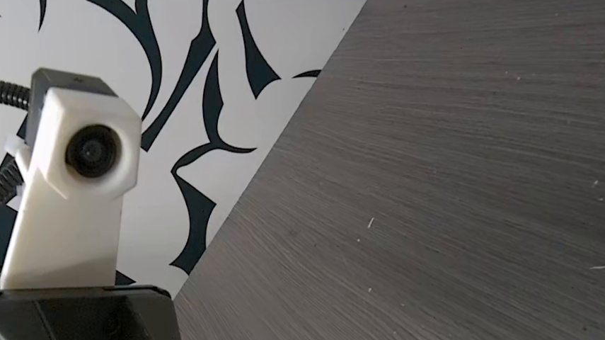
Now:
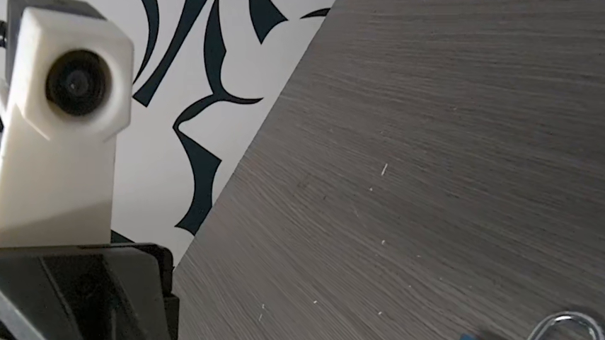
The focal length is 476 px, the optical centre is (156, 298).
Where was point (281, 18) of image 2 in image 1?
[275, 76]
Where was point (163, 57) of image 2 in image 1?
[164, 107]
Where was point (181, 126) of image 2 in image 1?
[179, 170]
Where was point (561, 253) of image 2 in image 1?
[530, 308]
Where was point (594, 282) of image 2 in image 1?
[558, 335]
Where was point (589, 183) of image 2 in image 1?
[552, 246]
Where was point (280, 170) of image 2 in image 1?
[273, 217]
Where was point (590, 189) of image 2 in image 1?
[554, 252]
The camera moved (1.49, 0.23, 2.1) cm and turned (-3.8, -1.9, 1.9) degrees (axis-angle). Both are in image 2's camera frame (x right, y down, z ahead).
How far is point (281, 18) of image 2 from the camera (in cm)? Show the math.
Same point in image 1: (275, 76)
Lens distortion: small, but non-square pixels can throw off triangulation
Depth by eye ~ 63.5 cm
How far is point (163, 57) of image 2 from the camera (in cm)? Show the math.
Same point in image 1: (164, 107)
Lens distortion: small, but non-square pixels can throw off triangulation
Depth by eye ~ 62.8 cm
